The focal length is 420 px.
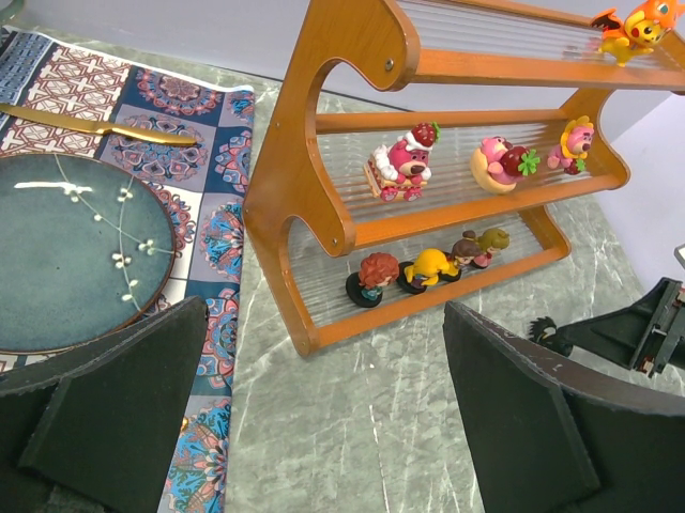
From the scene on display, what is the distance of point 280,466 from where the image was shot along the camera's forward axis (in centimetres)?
38.1

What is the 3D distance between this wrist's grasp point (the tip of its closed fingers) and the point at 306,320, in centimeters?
28.0

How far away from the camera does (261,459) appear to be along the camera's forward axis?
0.38 metres

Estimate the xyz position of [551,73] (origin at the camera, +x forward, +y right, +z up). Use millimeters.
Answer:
(324, 165, 146)

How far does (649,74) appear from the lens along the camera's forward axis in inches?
16.72

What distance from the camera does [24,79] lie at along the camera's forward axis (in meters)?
0.48

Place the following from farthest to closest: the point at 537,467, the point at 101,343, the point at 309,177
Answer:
the point at 309,177 → the point at 101,343 → the point at 537,467

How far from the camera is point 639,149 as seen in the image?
32.68 inches

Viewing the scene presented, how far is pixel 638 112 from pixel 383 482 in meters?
0.85

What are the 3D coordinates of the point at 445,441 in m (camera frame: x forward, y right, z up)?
(0.456, 0.115, -0.200)

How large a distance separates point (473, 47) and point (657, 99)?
0.72 meters

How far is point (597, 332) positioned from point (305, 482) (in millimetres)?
341

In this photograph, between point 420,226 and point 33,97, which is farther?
point 33,97

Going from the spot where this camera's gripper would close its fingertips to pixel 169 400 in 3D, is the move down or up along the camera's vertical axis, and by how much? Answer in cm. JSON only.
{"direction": "down", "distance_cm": 2.2}

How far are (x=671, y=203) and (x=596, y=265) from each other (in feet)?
0.66

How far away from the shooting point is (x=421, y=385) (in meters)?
0.48

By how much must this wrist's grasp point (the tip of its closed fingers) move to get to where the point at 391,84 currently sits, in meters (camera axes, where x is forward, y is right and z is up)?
(0.097, 0.036, 0.121)

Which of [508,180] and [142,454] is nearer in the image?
[142,454]

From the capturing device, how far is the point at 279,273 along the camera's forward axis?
0.44m

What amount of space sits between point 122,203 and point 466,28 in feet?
1.19

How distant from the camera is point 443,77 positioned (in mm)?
260

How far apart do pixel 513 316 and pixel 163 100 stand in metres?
0.56

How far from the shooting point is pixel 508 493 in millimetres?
91

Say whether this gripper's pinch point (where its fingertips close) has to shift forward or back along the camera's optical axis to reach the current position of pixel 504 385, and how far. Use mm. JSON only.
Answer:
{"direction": "back", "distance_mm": 56}

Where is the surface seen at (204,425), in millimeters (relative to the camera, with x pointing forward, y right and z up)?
(370, -121, -148)

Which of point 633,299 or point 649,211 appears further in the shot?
point 649,211

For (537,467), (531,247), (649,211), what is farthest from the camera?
(649,211)
